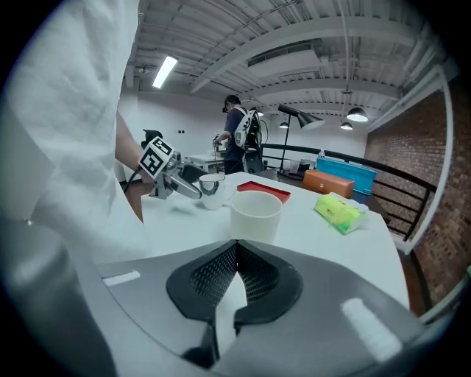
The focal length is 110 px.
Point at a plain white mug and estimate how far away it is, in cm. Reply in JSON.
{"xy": [213, 188], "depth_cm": 29.6}
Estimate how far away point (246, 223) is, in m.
0.15
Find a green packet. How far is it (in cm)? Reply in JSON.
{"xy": [333, 205], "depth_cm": 25.9}
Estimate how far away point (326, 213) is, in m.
0.27
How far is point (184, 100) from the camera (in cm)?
315.5
